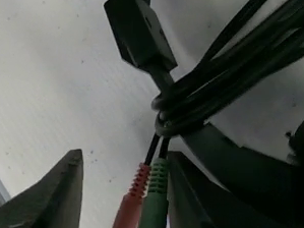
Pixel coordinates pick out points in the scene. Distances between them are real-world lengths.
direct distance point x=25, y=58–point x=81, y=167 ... 92 mm
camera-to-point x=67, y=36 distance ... 200 mm
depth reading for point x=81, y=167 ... 146 mm
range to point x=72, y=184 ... 119 mm
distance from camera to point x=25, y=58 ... 210 mm
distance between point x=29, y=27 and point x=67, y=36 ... 24 mm
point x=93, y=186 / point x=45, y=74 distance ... 63 mm
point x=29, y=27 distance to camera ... 208 mm
